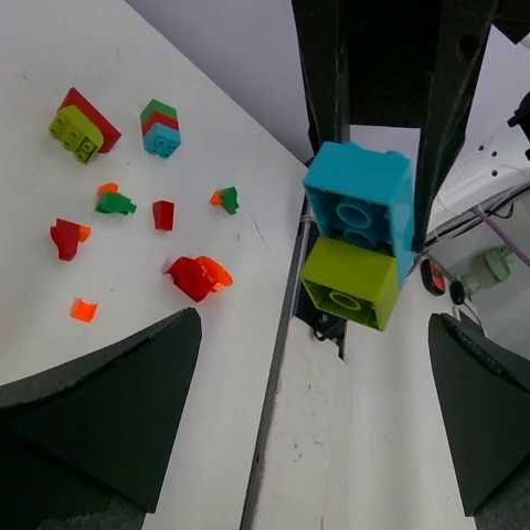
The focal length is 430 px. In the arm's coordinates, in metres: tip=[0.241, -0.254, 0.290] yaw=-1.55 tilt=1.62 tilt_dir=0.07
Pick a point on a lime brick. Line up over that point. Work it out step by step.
Lime brick: at (351, 282)
Where the gripper would land: (36, 490)
Gap right in the picture ≈ 0.004 m
Gap up in the picture ≈ 0.010 m
Picture right, in the arm's axes = (cos(yaw), sin(yaw)) = (cos(-1.55), sin(-1.55)) = (0.021, -1.000)
Picture up, in the arm's axes = (-sin(yaw), cos(yaw)) = (1.000, 0.021)
Move = gap right × picture right + gap up × picture up = 0.004 × (0.021, -1.000) + 0.010 × (1.000, 0.021) = (0.010, -0.004) m
New position = tip + move = (0.241, -0.254) + (0.010, -0.004) = (0.251, -0.258) m
Length of the move = √(0.010² + (-0.004)²) = 0.011 m
Lined up to begin with (within 0.02 m)? 0.011 < 0.02, so yes
